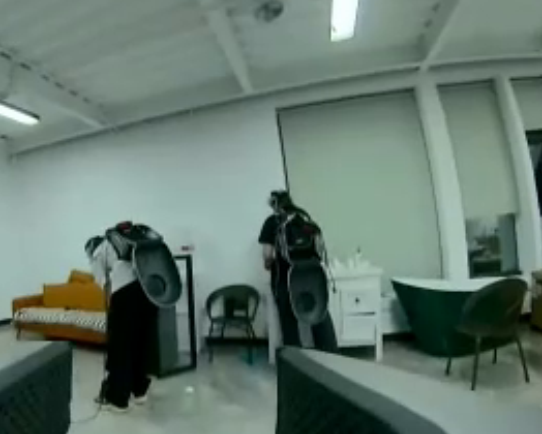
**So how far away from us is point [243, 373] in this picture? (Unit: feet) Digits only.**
9.3

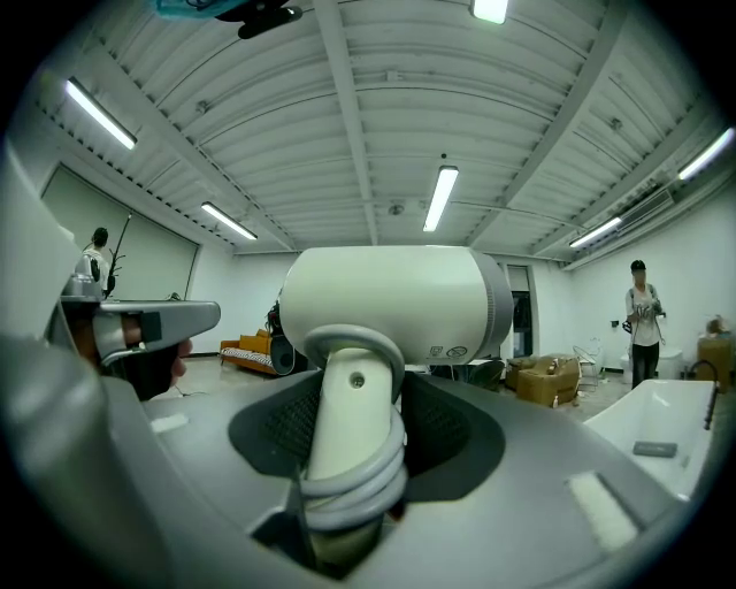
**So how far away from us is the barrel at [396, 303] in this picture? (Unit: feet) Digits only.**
0.3

